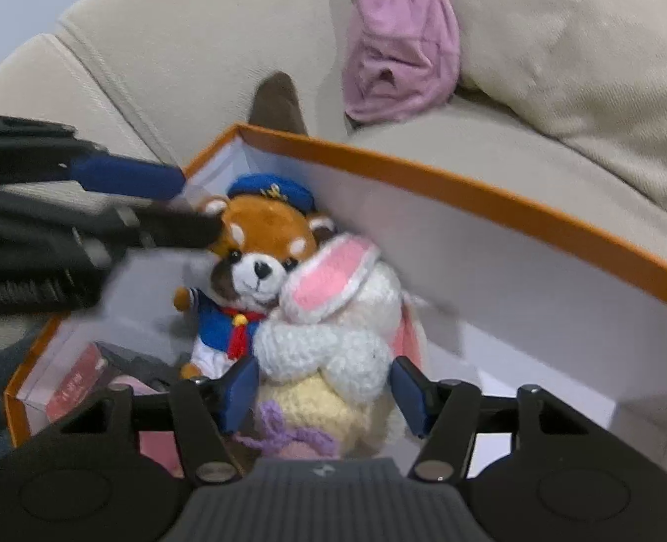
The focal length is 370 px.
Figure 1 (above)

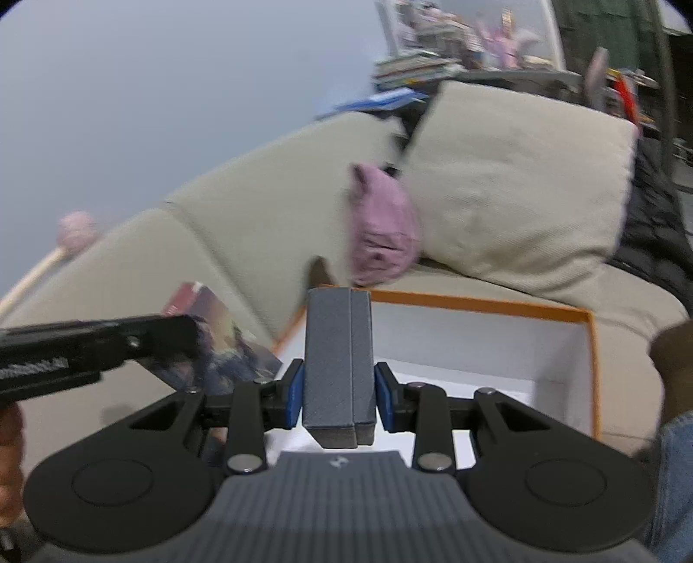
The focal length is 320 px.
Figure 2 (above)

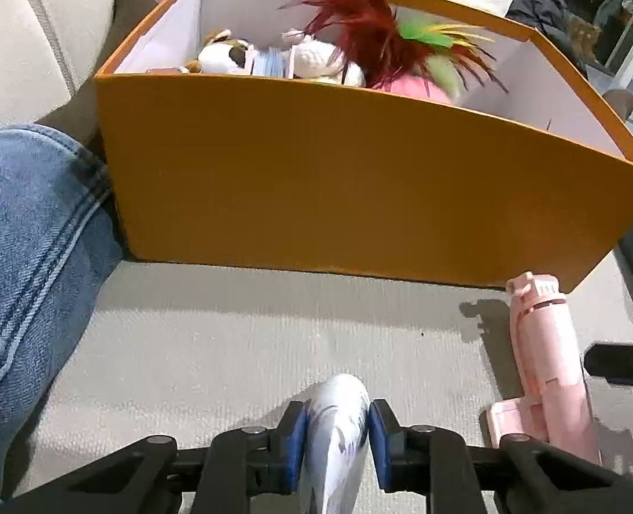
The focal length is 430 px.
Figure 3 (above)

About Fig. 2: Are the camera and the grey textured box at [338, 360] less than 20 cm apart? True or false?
true
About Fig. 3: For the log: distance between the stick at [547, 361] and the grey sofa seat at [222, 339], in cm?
around 16.9 cm
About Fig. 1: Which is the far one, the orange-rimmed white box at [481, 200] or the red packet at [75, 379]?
the red packet
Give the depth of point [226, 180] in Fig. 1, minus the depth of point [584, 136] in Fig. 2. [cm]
-15.7 cm
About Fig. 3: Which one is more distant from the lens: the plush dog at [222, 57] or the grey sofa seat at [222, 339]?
the plush dog
